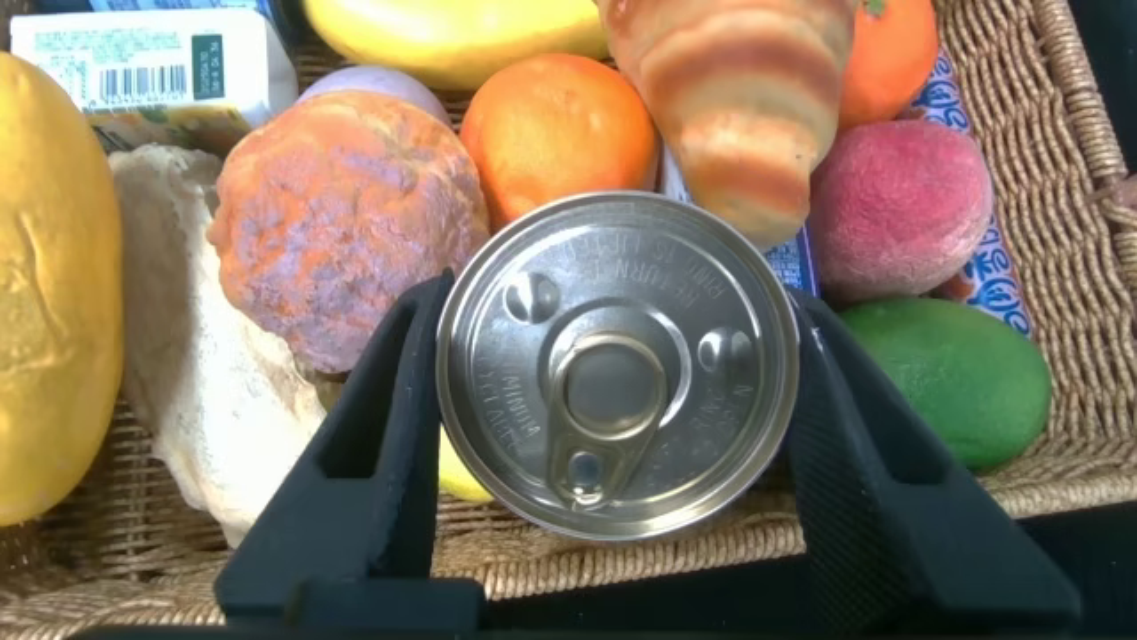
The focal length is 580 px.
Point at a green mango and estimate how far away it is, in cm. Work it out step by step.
Position in the image: (940, 372)
Edge pixels: (910, 299), (1030, 445)
Size in pixels = √((1030 - 910)² + (445 - 299)²) = 189 px
True size ≈ 5.9 cm
Distance = focal length × true size / size in pixels = 580 × 5.9 / 189 = 18.1 cm
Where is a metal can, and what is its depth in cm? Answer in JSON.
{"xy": [615, 363], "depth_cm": 10.0}
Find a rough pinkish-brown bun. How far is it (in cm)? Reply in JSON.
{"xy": [338, 212], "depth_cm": 13.4}
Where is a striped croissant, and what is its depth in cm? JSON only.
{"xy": [738, 89], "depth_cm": 15.3}
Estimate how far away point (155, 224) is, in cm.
18.2
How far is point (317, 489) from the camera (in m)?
0.078
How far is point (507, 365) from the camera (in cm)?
10.5
